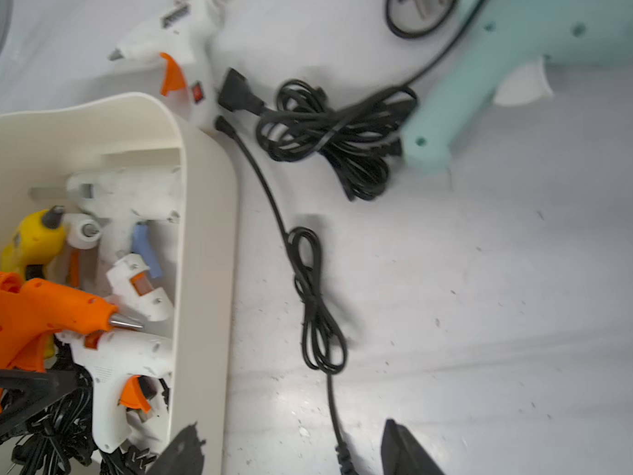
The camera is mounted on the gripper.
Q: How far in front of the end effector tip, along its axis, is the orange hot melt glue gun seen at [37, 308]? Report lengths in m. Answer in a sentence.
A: In the pointing direction, the distance still to close between the jaws and the orange hot melt glue gun seen at [37, 308] is 0.120 meters.
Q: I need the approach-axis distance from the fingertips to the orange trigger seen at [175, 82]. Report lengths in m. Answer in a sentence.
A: Measured along the approach axis, the fingertips are short of the orange trigger seen at [175, 82] by 0.237 meters.
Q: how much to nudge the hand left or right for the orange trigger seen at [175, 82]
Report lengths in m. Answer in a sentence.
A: In the left-right direction, the orange trigger seen at [175, 82] is displaced from the claw by 0.105 meters left.
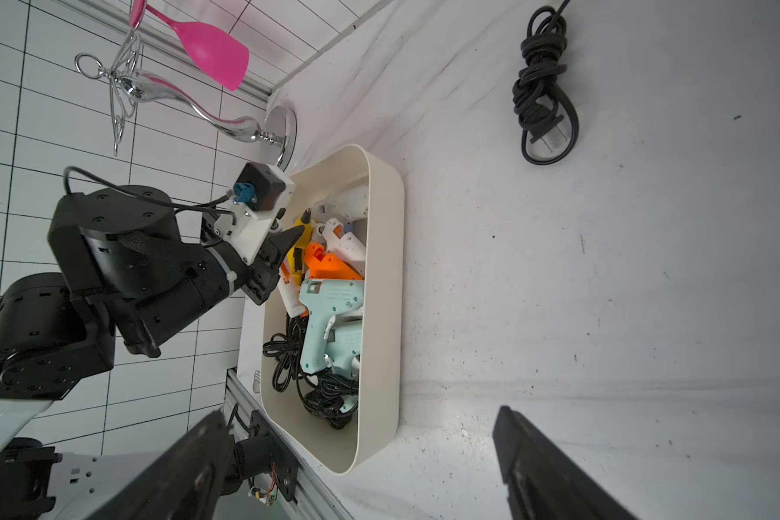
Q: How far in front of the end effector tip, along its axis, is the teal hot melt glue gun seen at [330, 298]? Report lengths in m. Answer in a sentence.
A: In the pointing direction, the distance still to close between the jaws and the teal hot melt glue gun seen at [330, 298] is 0.227 meters.
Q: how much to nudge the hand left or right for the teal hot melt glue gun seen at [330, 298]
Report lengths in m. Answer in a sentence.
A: In the left-right direction, the teal hot melt glue gun seen at [330, 298] is displaced from the claw by 0.044 meters left.
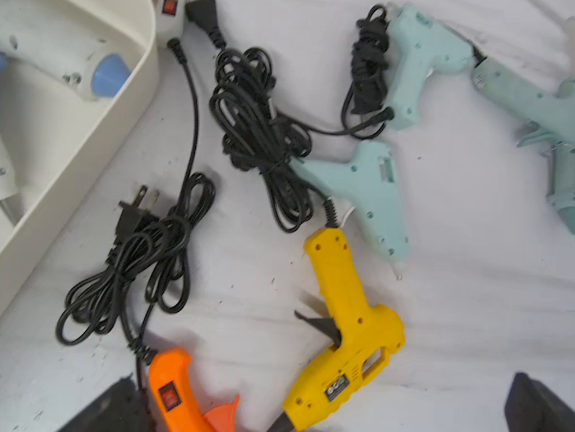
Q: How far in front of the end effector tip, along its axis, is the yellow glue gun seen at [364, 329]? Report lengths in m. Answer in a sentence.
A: In the pointing direction, the distance still to close between the jaws and the yellow glue gun seen at [364, 329] is 0.153 meters.
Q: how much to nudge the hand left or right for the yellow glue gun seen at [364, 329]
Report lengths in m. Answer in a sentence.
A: In the left-right direction, the yellow glue gun seen at [364, 329] is displaced from the claw by 0.024 meters right.
